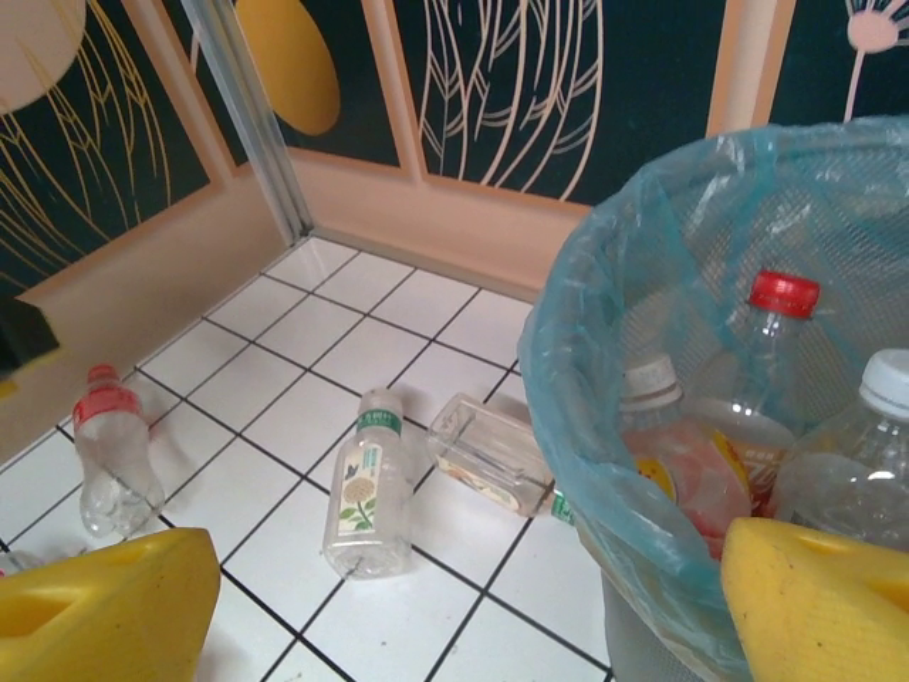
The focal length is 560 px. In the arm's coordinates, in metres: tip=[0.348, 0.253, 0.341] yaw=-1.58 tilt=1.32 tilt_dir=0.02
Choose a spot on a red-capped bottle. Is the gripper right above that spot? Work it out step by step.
Red-capped bottle: pixel (746, 391)
Going straight down, the gripper lands: below the image
Offset right in the image ≈ 0.139 m
Offset up in the image ≈ 0.173 m
Image right, in the arm's axes = (cos(yaw), sin(yaw)) = (cos(-1.58), sin(-1.58)) = (-0.009, -1.000)
Image up, in the arm's axes = (-sin(yaw), cos(yaw)) = (1.000, -0.009)
Move = offset right * image right + offset up * image up = 0.139 * (-0.009, -1.000) + 0.173 * (1.000, -0.009) = (0.172, -0.141) m
Target = tip + move = (0.348, 0.253) + (0.172, -0.141) = (0.520, 0.112) m
Distance to move = sqrt(0.172^2 + (-0.141)^2) = 0.222 m
Lined up (within 0.02 m)? 0.222 >= 0.02, so no
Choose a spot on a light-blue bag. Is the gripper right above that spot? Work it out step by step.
Light-blue bag: pixel (655, 273)
Going straight down, the gripper lands: below the image
Offset right in the image ≈ 0.080 m
Offset up in the image ≈ 0.169 m
Image right, in the arm's axes = (cos(yaw), sin(yaw)) = (cos(-1.58), sin(-1.58)) = (-0.009, -1.000)
Image up, in the arm's axes = (-sin(yaw), cos(yaw)) = (1.000, -0.009)
Move = offset right * image right + offset up * image up = 0.080 * (-0.009, -1.000) + 0.169 * (1.000, -0.009) = (0.168, -0.082) m
Target = tip + move = (0.348, 0.253) + (0.168, -0.082) = (0.516, 0.171) m
Distance to move = sqrt(0.168^2 + (-0.082)^2) = 0.187 m
Lined up (within 0.02 m)? 0.187 >= 0.02, so no
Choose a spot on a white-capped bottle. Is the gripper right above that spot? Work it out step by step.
White-capped bottle: pixel (367, 524)
Going straight down, the gripper lands: below the image
Offset right in the image ≈ -0.107 m
Offset up in the image ≈ 0.175 m
Image right, in the arm's axes = (cos(yaw), sin(yaw)) = (cos(-1.58), sin(-1.58)) = (-0.009, -1.000)
Image up, in the arm's axes = (-sin(yaw), cos(yaw)) = (1.000, -0.009)
Move = offset right * image right + offset up * image up = -0.107 * (-0.009, -1.000) + 0.175 * (1.000, -0.009) = (0.176, 0.105) m
Target = tip + move = (0.348, 0.253) + (0.176, 0.105) = (0.524, 0.358) m
Distance to move = sqrt(0.176^2 + 0.105^2) = 0.205 m
Lined up (within 0.02 m)? 0.205 >= 0.02, so no
